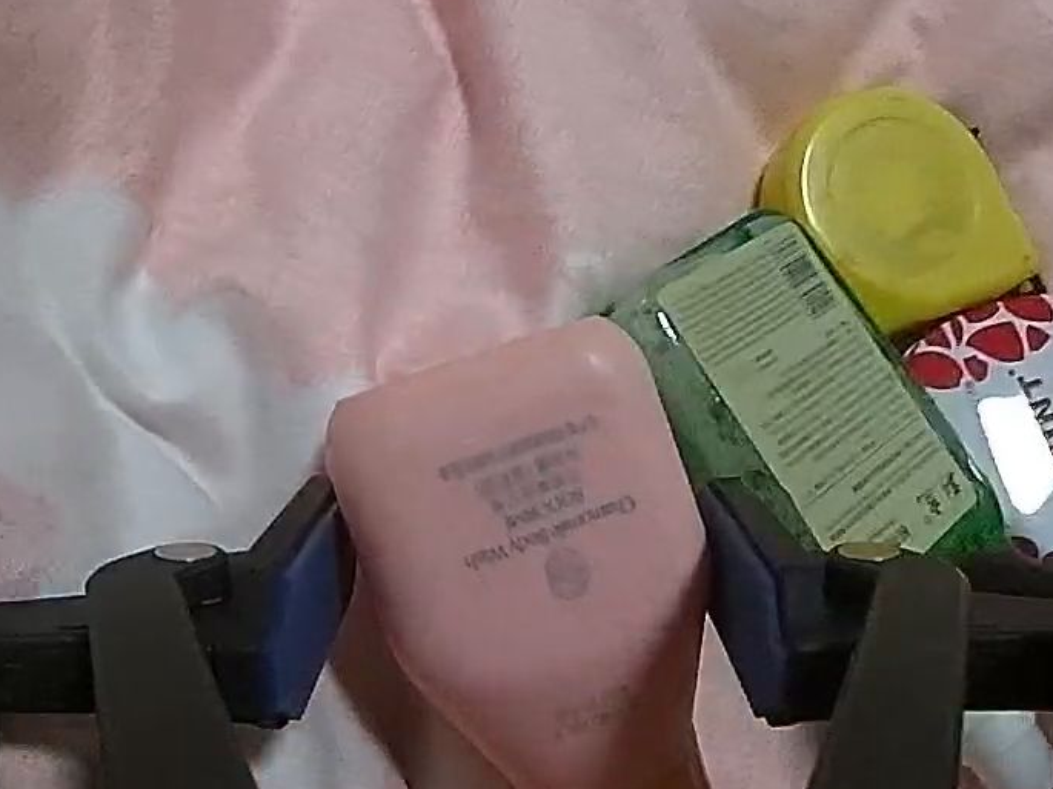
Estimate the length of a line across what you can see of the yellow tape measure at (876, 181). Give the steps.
Real size ≈ 5.3 cm
Edge pixels: (811, 113), (991, 300)
Size in pixels = √((991 - 811)² + (300 - 113)²) = 260 px
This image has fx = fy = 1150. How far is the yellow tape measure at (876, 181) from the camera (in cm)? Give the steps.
Distance from the camera = focal length × real size / size in pixels = 1150 × 5.3 / 260 = 23.4 cm
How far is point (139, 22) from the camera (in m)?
0.18
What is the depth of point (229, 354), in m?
0.18
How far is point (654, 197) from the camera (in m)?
0.21
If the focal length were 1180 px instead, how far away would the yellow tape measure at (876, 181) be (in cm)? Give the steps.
Distance from the camera = focal length × real size / size in pixels = 1180 × 5.3 / 260 = 24.1 cm
